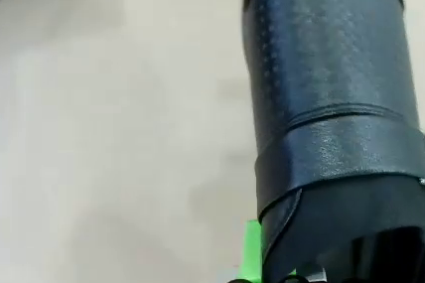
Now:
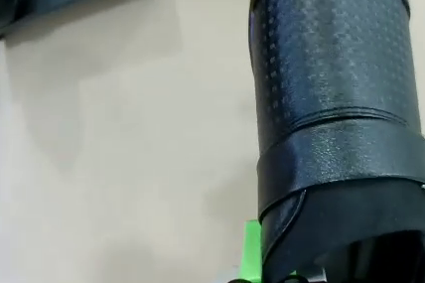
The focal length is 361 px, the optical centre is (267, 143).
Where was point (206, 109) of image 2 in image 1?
[150, 88]
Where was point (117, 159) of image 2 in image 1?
[54, 141]
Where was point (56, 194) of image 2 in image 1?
out of view
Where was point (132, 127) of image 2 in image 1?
[70, 106]
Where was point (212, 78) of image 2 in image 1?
[159, 54]
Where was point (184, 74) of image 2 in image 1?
[128, 49]
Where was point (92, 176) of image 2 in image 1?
[28, 159]
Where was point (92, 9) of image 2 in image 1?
out of view
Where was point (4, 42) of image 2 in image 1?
out of view
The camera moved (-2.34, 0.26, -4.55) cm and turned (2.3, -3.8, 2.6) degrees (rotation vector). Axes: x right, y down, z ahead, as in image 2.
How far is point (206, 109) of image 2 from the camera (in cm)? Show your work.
In image 1: (150, 88)
Lens distortion: too large to triangulate
Depth ≈ 36.4 cm
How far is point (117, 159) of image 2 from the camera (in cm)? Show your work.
In image 1: (54, 141)
Lens distortion: too large to triangulate
Depth ≈ 35.9 cm
